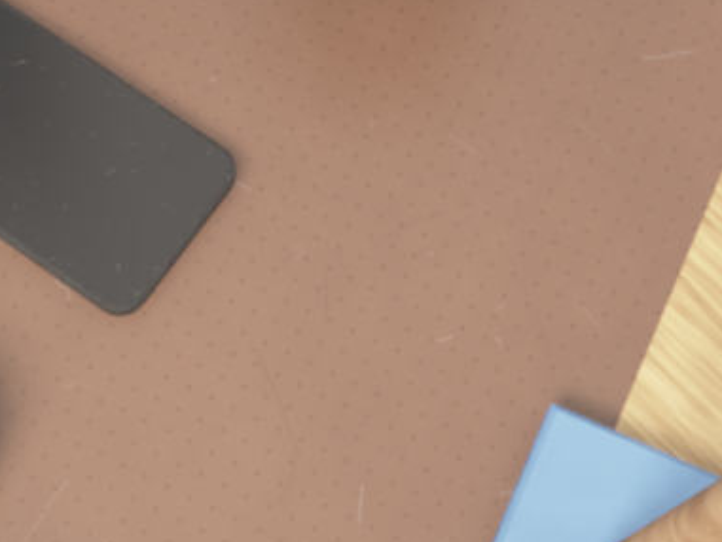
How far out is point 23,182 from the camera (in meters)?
0.555

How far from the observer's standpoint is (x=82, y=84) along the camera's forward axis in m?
0.567

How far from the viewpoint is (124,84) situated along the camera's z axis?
56.8 cm

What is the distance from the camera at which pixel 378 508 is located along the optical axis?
0.537 metres
